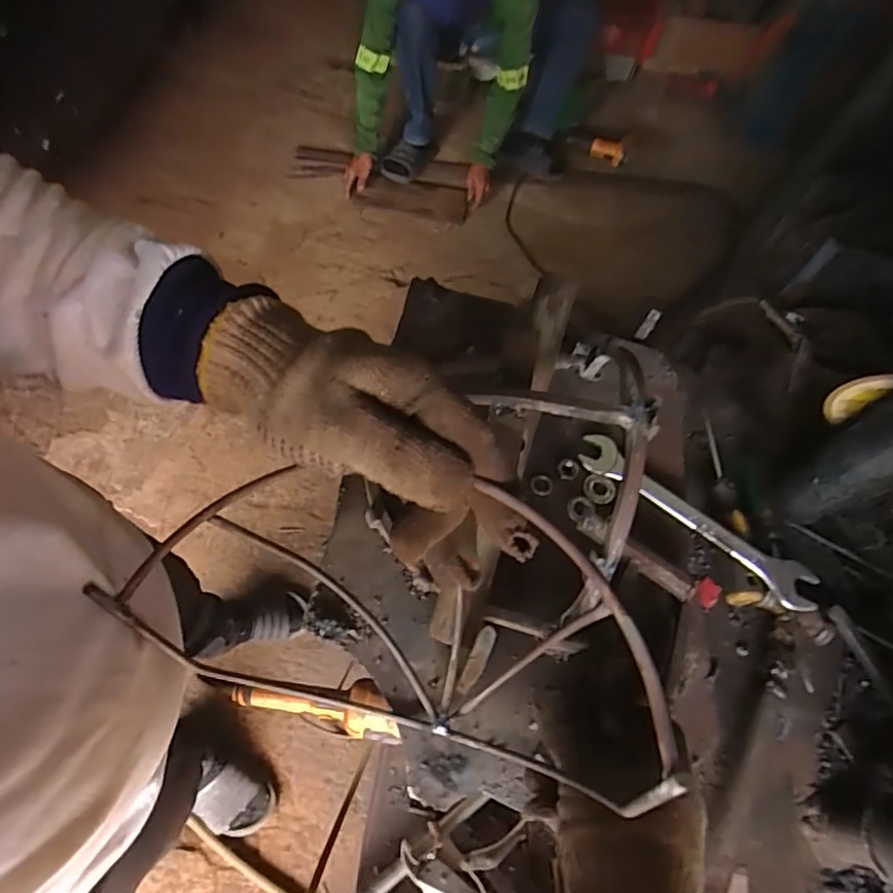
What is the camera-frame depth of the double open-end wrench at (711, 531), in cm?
47.8
